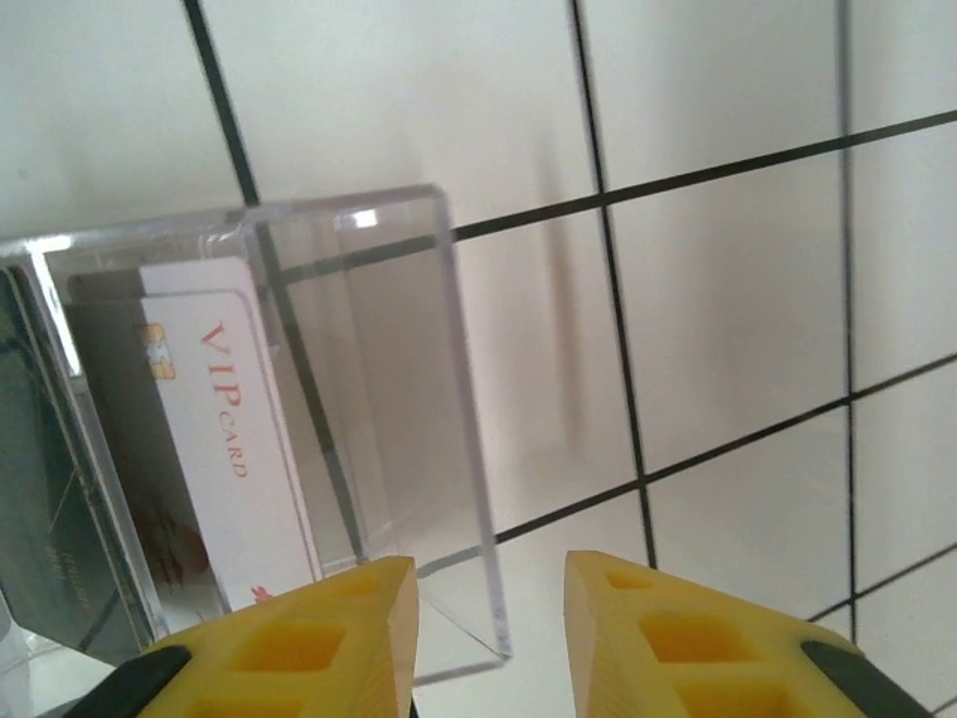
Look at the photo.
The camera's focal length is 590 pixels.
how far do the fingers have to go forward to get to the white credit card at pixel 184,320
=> ~31 mm
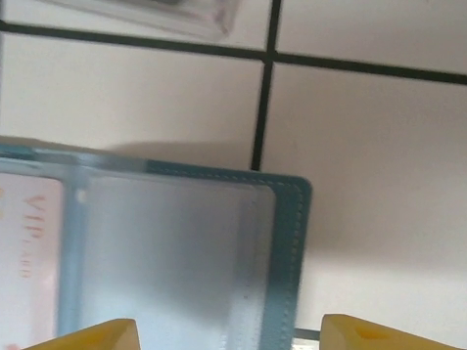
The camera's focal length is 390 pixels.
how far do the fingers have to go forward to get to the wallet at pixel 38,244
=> ~48 mm
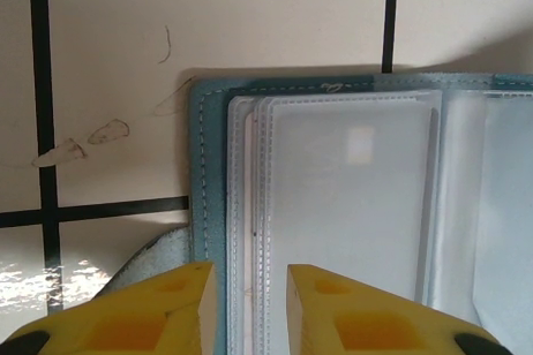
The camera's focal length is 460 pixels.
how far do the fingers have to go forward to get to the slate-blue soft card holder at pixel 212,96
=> ~43 mm
